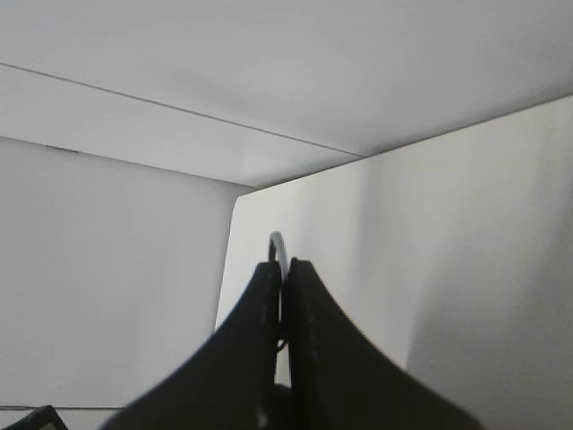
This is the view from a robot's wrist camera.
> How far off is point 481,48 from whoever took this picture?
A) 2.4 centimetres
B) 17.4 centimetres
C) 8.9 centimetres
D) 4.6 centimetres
B) 17.4 centimetres
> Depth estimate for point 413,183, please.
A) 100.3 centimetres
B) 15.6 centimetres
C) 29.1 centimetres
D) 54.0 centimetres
C) 29.1 centimetres
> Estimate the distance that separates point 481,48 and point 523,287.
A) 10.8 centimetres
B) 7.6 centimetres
A) 10.8 centimetres
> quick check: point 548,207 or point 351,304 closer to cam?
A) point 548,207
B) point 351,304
A) point 548,207
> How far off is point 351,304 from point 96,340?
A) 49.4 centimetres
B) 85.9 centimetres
A) 49.4 centimetres
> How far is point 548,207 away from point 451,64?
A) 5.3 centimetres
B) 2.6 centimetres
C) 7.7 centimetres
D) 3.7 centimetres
C) 7.7 centimetres
